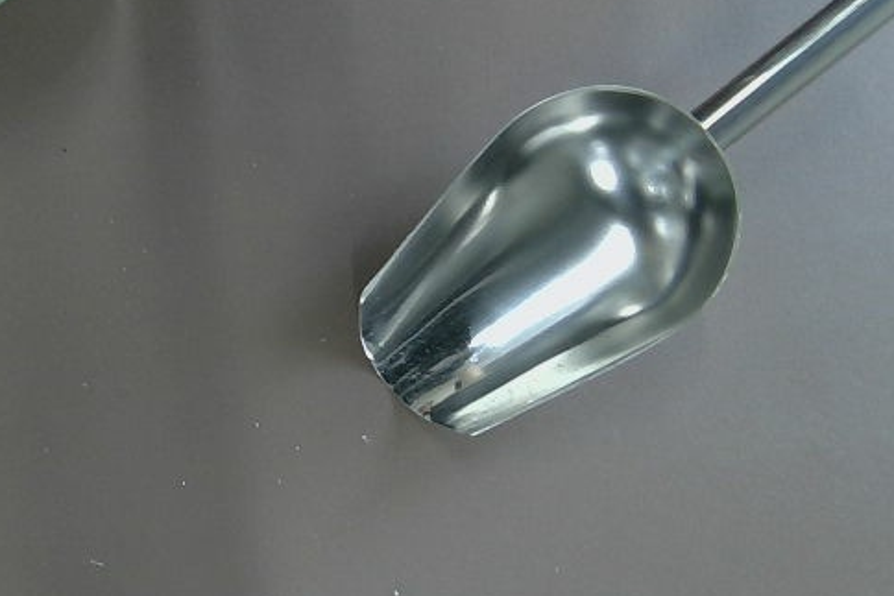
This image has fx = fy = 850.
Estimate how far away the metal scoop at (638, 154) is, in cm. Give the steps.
Real span ≈ 8.3 cm
Endpoints: (580, 89), (730, 258)
Span in the image = √((730 - 580)² + (258 - 89)²) = 226 px
Distance = focal length · real span / span in the image = 850 · 8.3 / 226 = 31.2 cm
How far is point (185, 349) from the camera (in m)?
0.35
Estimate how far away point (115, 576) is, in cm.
34.5
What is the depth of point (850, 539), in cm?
34.5
